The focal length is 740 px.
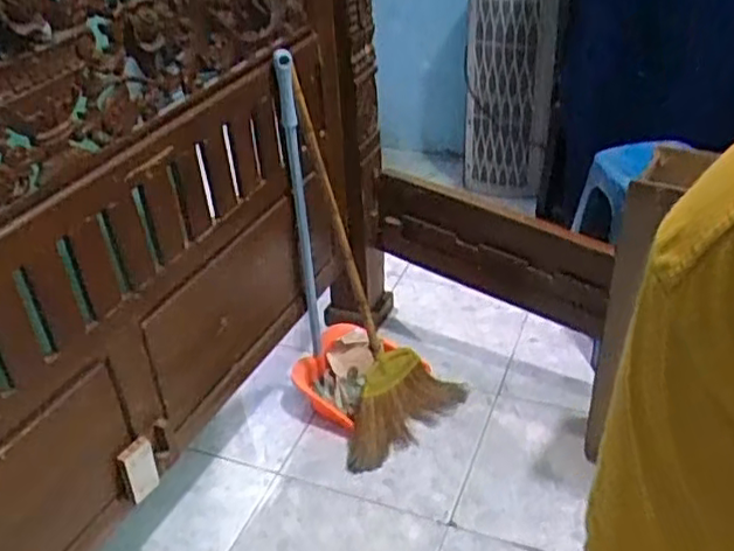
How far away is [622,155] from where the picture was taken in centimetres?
175.0

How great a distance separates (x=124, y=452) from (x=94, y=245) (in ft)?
1.267

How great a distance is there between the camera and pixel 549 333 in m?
1.951

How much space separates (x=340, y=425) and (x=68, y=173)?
39.05 inches

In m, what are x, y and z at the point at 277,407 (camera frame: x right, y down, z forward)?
(-0.222, 0.329, 1.841)

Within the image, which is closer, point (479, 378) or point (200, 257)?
point (200, 257)

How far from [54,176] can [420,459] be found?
99.7cm

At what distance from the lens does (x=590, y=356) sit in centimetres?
185.9

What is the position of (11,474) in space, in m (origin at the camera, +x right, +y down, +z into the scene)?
(-0.529, 0.296, 1.104)

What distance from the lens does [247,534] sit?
1524mm

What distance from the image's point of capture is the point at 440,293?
84.25 inches

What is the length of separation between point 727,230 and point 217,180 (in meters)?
1.241

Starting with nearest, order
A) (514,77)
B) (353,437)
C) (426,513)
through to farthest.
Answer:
(426,513) < (353,437) < (514,77)

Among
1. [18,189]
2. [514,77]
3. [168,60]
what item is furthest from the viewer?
[514,77]

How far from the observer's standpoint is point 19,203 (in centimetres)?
99.2

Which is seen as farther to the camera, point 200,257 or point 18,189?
point 200,257

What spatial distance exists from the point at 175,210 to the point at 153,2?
0.341 meters

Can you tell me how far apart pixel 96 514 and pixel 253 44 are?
865 mm

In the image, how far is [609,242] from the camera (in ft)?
6.047

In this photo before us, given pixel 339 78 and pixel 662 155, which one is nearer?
pixel 662 155

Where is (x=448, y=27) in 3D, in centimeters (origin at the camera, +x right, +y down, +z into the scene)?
(24.5, -74.9, 223.9)

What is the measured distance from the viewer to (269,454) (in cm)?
169.9

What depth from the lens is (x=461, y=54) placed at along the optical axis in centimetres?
231.9
